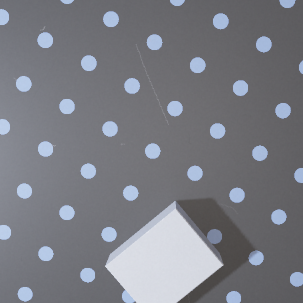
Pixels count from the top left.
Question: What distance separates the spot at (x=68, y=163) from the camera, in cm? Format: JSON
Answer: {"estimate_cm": 21.9}

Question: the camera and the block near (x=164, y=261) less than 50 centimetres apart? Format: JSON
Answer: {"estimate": true}

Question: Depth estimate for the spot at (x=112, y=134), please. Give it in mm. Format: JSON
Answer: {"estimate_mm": 217}

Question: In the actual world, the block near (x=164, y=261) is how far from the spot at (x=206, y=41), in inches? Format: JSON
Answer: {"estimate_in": 4.3}

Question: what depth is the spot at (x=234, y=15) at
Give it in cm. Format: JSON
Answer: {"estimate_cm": 20.9}

